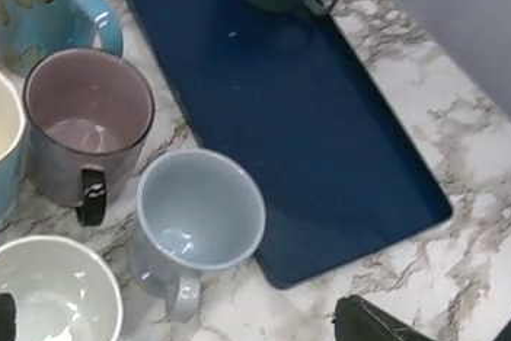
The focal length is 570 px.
Is there more horizontal room between the dark purple-grey mug and the left edge of the photo than between it and the right edge?
[a] yes
[b] no
b
If you ran np.flipud on the photo, which side would the dark purple-grey mug appear on, left or right?
[a] right
[b] left
b
